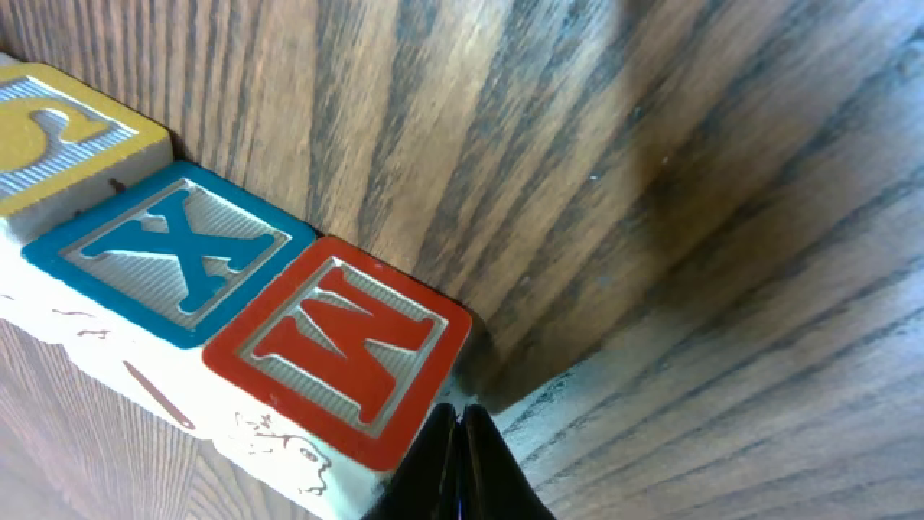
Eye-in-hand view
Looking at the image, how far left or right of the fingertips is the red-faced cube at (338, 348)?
left by 17 millimetres
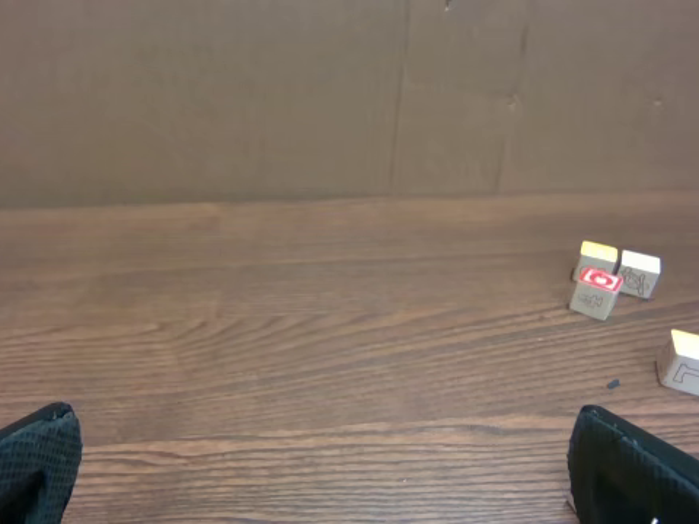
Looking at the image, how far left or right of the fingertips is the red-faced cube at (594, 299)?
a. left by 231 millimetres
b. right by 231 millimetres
b
